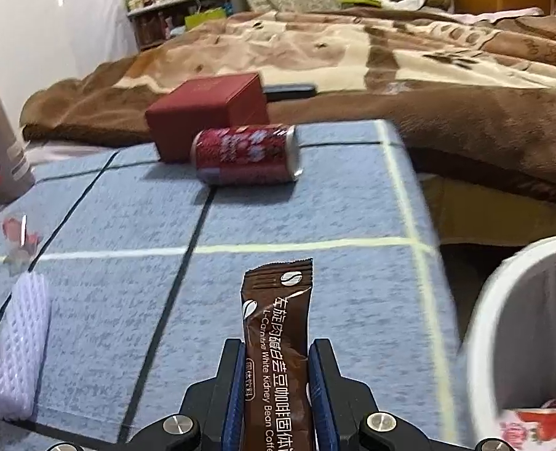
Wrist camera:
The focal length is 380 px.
nearer to lens (the spot at (115, 169) / the spot at (420, 442)) = The spot at (420, 442)
camera depth of the spot at (304, 72) = 0.782m
closer one (the spot at (93, 47), the spot at (42, 42)) = The spot at (42, 42)
lens-to-spot at (499, 239) distance = 0.574m
the spot at (426, 262) depth from viewpoint = 0.227m
